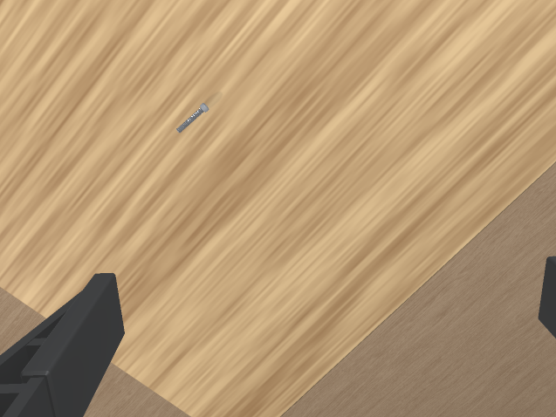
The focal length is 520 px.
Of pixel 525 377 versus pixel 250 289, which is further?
pixel 525 377

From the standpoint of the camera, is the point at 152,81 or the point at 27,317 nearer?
the point at 152,81

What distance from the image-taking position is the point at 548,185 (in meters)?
1.28

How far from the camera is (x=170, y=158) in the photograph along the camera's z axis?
37.4 cm

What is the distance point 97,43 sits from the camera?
1.141 feet

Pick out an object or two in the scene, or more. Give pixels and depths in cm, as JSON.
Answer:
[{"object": "bolt", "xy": [193, 117], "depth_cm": 36.1}]

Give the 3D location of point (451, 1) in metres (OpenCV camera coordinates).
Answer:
(0.116, -0.138, 0.344)

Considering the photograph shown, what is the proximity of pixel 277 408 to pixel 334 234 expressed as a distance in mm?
168

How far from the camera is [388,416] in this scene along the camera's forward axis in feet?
4.90

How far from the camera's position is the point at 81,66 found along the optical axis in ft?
1.16

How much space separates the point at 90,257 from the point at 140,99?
130 mm

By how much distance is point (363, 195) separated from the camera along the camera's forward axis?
0.39m

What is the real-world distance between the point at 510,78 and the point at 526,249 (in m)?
1.10

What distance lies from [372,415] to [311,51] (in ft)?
4.47

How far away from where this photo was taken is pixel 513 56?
14.05 inches

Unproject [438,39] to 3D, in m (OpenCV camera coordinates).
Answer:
(0.110, -0.115, 0.352)

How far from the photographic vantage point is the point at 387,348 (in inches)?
55.90

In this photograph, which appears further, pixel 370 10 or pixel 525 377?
pixel 525 377
